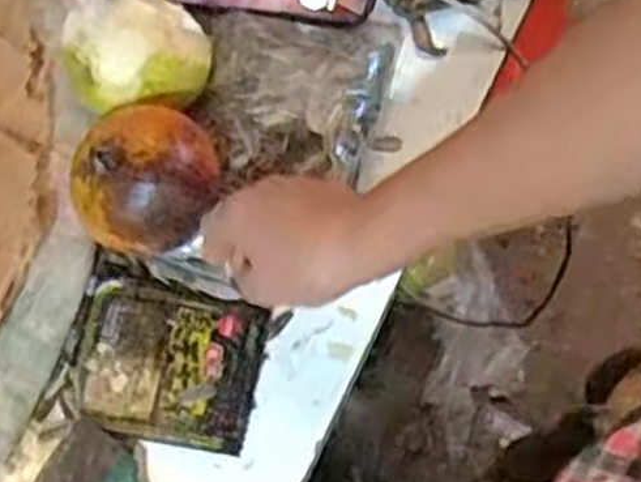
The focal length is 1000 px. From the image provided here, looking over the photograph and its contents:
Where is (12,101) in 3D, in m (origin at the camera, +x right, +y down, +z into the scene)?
(-0.207, -0.094, 0.666)

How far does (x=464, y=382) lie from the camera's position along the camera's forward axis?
1.287 metres

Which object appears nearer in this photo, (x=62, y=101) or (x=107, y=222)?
(x=107, y=222)

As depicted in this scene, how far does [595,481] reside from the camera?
1.379 ft

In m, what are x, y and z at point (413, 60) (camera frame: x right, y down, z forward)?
(0.065, -0.126, 0.696)

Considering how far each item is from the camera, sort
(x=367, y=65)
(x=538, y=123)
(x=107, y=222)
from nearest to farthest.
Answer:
1. (x=538, y=123)
2. (x=107, y=222)
3. (x=367, y=65)

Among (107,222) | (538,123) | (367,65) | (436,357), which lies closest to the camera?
(538,123)

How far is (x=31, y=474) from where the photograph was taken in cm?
58.9

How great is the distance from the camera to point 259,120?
645 millimetres

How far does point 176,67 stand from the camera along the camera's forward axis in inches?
24.70

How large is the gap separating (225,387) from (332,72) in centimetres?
21.5

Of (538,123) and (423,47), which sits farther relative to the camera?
(423,47)

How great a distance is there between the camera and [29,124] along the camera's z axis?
662mm

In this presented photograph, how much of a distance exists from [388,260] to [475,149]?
84mm

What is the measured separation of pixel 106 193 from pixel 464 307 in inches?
30.04

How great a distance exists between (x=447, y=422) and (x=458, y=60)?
2.216 ft

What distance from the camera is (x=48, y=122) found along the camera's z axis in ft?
2.169

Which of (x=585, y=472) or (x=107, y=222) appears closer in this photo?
(x=585, y=472)

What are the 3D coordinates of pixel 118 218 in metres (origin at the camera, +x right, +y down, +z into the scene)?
(-0.118, -0.013, 0.584)

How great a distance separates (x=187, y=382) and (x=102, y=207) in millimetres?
115

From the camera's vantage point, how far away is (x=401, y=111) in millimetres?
683

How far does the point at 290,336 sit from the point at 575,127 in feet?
0.865

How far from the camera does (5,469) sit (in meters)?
0.592
